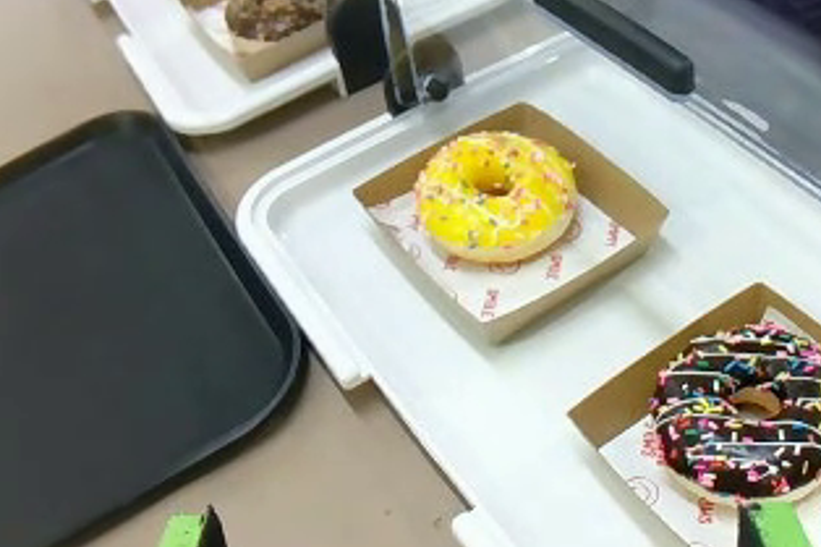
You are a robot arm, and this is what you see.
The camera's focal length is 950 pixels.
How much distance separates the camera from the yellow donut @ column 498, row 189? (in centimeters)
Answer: 53 cm
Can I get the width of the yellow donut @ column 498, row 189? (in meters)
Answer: 0.09 m
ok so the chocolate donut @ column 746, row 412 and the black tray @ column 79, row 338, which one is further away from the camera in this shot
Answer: the black tray
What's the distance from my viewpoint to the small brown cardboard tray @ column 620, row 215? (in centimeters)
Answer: 53 cm
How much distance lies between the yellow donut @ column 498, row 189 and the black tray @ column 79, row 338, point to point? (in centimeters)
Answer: 27 cm
